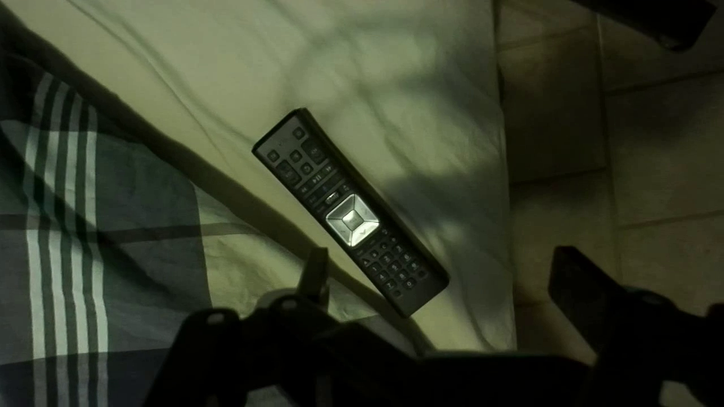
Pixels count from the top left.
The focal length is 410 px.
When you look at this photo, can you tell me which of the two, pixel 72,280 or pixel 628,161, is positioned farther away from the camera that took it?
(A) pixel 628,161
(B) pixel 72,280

(A) pixel 628,161

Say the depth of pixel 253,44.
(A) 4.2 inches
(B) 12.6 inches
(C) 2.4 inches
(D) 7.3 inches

(B) 12.6 inches

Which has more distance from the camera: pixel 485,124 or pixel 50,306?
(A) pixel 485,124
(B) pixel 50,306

(A) pixel 485,124

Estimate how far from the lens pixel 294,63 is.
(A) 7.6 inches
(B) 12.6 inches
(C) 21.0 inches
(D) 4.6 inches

(B) 12.6 inches

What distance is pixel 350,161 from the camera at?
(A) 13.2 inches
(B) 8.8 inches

(A) 13.2 inches

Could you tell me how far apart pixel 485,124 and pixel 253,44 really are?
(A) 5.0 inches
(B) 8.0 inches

(B) 8.0 inches

